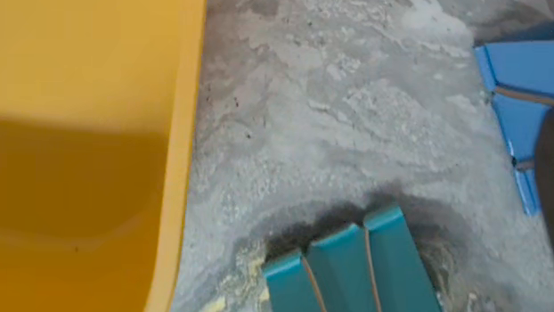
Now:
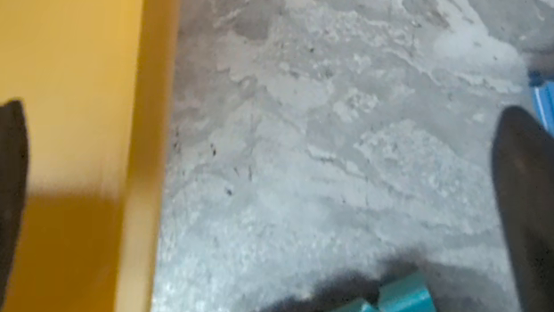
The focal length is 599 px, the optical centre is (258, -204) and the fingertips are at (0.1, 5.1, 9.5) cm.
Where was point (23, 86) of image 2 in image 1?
[93, 51]
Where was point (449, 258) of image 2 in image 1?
[419, 191]
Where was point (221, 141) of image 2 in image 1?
[242, 95]
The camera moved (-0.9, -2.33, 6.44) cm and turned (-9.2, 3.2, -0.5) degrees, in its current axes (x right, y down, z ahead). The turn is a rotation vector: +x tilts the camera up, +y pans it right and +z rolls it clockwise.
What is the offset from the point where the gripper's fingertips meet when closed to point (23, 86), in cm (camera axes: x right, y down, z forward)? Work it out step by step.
Match in image 1: (93, 51)
Lens distortion: small
Corrected for the turn = (93, 51) rotated by (9.2, -3.2, 0.5) degrees = (64, -55)
Disparity in y = -55 − 86 = -141 px
Pixels from centre = -55 − (-204) = 149 px
Depth = (focal length × move down − pixels from centre × move ahead) ÷ disparity = (599 × (-2.33) − 149 × 6.44) ÷ (-141) = (-1395.67 − 959.56) ÷ (-141) = -2355.23 ÷ (-141) = 16.7 cm
Right of the camera ≈ -6.5 cm
Down from the camera ≈ 7.5 cm
Offset = (right, down, depth) − fingertips = (-6.5, 7.5, 16.7) − (0.1, 5.1, 9.5) = (-6.6, 2.4, 7.2) cm
Would the fingertips close on that exact spot? no
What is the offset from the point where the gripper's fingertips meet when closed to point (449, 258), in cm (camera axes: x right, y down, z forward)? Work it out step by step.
Match in image 1: (419, 191)
Lens distortion: small
Corrected for the turn = (419, 191) rotated by (9.2, -3.2, 0.5) degrees = (369, 62)
Disparity in y = 62 − 258 = -196 px
Pixels from centre = 62 − (-204) = 266 px
Depth = (focal length × move down − pixels from centre × move ahead) ÷ disparity = (599 × (-2.33) − 266 × 6.44) ÷ (-196) = (-1395.67 − 1713.04) ÷ (-196) = -3108.71 ÷ (-196) = 15.9 cm
Right of the camera ≈ 5.1 cm
Down from the camera ≈ 11.5 cm
Offset = (right, down, depth) − fingertips = (5.1, 11.5, 15.9) − (0.1, 5.1, 9.5) = (5.0, 6.4, 6.4) cm
Would the fingertips close on that exact spot? no
